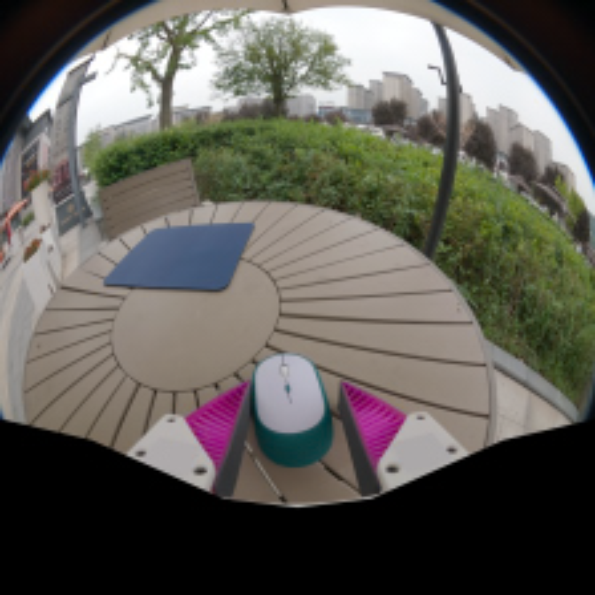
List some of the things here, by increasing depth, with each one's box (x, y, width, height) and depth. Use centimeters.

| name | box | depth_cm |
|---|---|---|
| dark blue mouse pad | [104, 223, 151, 69] | 36.0 |
| brown wooden chair | [98, 159, 101, 80] | 75.0 |

